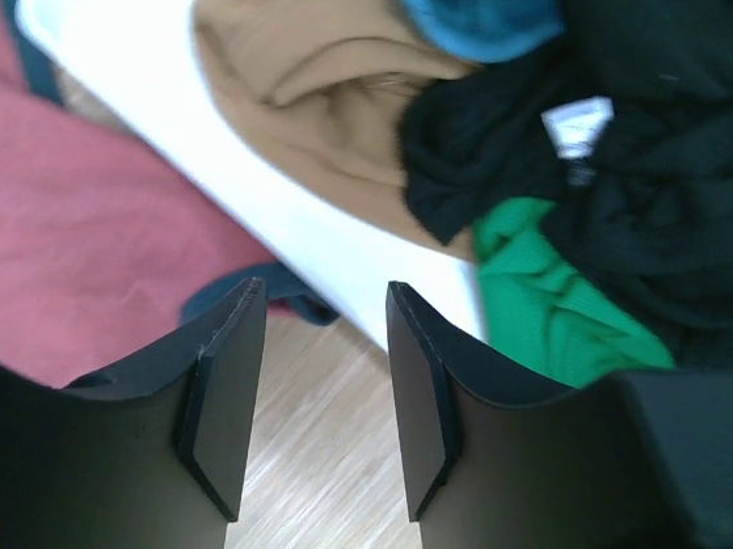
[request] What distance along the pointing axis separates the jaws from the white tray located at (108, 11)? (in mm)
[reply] Roughly 151 mm ahead of the tips.
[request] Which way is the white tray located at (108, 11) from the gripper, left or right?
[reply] The white tray located at (108, 11)? left.
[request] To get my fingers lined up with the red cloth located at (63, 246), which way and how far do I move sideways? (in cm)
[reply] From here, 13.7 cm left.
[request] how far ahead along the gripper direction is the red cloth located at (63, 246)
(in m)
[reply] Around 0.082 m to go.
